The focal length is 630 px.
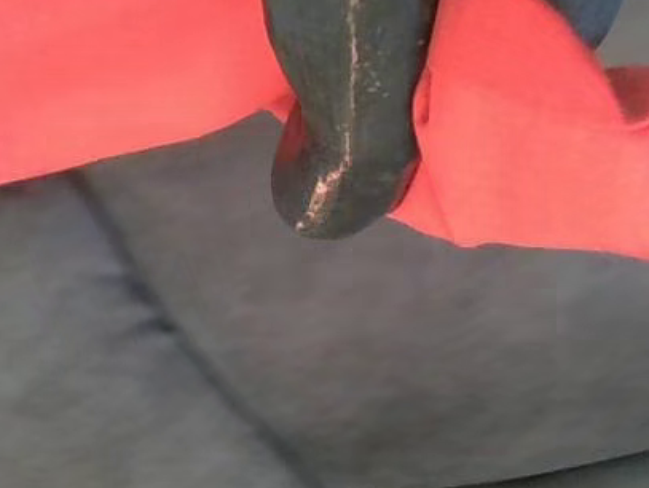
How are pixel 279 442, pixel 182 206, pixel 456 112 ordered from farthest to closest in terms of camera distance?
1. pixel 279 442
2. pixel 182 206
3. pixel 456 112

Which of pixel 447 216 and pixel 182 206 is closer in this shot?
pixel 447 216

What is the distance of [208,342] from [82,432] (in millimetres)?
114

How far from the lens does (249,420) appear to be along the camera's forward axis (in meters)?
0.600

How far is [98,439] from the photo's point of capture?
0.478 m

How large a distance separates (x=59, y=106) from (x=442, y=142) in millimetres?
62

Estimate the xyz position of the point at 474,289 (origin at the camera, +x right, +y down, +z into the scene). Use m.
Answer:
(0.111, 0.033, 0.462)

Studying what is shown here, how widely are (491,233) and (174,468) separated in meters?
0.519

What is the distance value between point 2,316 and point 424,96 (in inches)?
16.00

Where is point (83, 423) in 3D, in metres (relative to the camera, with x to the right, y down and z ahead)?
(-0.173, 0.129, 0.465)

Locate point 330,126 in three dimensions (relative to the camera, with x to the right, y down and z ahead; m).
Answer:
(0.001, -0.012, 0.065)

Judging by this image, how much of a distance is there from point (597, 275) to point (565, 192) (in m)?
0.429

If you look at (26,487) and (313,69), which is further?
(26,487)

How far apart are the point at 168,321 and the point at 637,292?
0.366 metres

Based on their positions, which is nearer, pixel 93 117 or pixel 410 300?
pixel 93 117

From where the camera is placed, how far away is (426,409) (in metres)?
0.560

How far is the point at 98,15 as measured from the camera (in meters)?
0.079

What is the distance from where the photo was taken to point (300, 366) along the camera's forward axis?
1.730ft

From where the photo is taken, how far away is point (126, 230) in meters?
0.464

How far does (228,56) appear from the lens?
0.293ft

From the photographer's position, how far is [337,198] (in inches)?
2.98

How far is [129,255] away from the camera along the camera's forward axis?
476mm

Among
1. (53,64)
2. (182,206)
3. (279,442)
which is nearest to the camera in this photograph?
(53,64)
